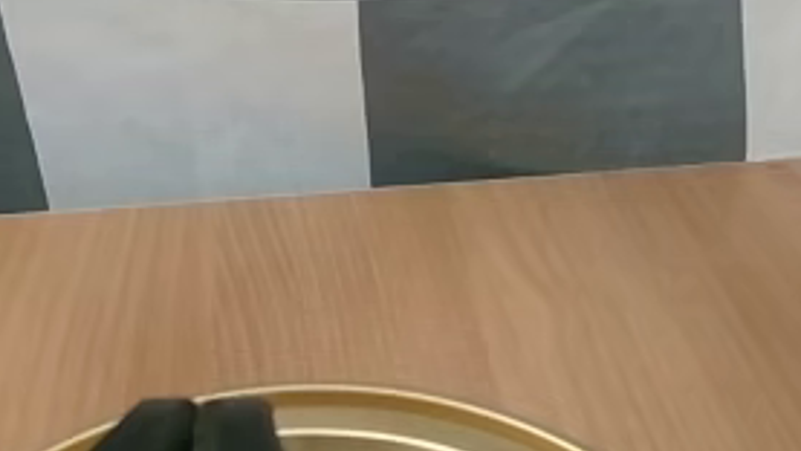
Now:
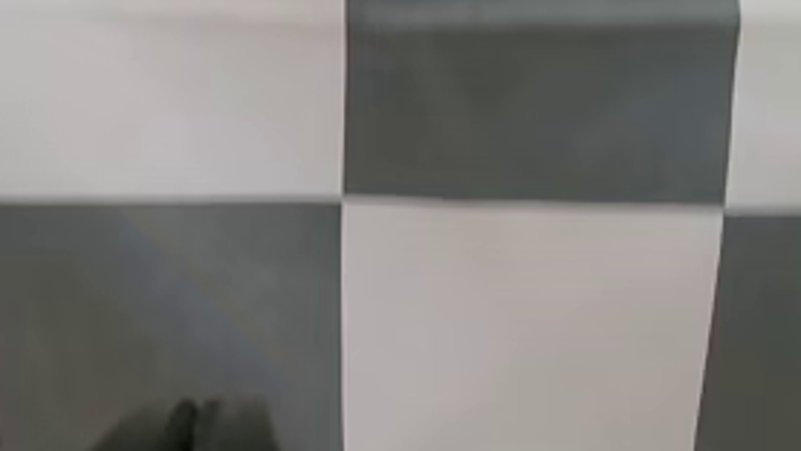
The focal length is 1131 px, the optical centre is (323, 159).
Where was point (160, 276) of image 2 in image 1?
out of view
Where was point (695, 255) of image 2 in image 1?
out of view
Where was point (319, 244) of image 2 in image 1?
out of view
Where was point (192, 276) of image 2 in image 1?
out of view
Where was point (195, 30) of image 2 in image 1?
out of view
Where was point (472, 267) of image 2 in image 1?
out of view
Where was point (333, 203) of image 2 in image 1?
out of view
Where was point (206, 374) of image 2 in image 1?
out of view
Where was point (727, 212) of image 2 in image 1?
out of view
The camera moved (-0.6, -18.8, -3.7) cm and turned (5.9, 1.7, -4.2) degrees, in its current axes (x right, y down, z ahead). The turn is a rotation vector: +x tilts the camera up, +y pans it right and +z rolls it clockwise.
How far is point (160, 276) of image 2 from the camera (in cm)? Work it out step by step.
In image 1: out of view, so can't triangulate
Depth by eye ~ 46.0 cm
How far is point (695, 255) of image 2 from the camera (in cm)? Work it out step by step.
In image 1: out of view, so can't triangulate
Depth by eye ~ 46.5 cm
